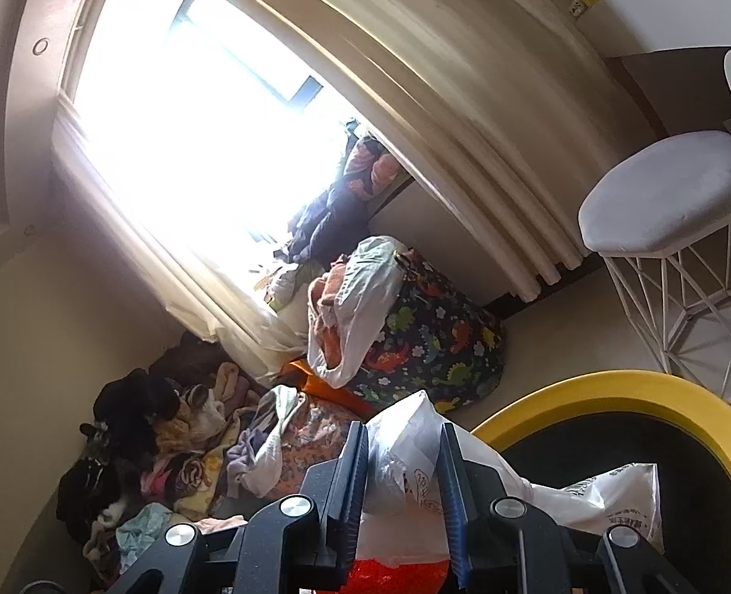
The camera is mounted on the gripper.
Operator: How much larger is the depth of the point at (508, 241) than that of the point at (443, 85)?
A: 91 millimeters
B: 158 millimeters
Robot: B
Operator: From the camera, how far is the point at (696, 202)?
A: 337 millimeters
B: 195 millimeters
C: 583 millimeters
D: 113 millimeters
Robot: A
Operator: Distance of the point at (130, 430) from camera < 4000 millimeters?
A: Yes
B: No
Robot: A
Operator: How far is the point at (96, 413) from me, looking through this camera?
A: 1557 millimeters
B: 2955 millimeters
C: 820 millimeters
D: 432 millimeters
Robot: A
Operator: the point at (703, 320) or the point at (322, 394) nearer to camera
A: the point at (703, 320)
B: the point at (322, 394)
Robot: A
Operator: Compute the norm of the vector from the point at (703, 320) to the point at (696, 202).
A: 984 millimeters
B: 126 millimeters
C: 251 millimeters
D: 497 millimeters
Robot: D
